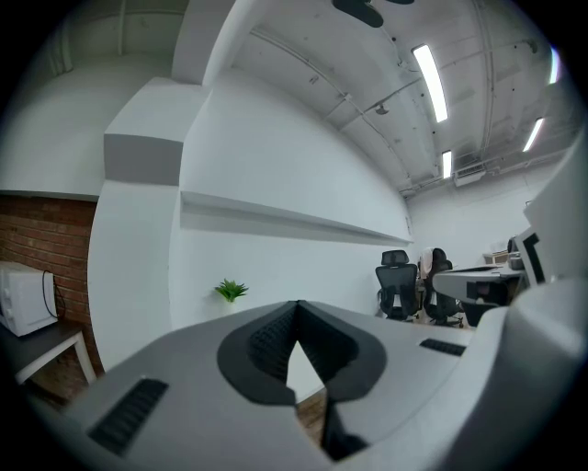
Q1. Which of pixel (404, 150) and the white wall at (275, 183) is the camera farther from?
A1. Pixel (404, 150) is further away.

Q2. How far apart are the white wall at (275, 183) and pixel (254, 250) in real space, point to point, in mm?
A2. 461 mm or so.

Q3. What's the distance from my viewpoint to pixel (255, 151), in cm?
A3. That's 83.1 cm.

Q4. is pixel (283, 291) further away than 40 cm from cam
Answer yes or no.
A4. Yes.

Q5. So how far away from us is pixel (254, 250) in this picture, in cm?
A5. I'd estimate 87.9 cm.

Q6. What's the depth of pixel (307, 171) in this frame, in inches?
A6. Its depth is about 42.9 in.

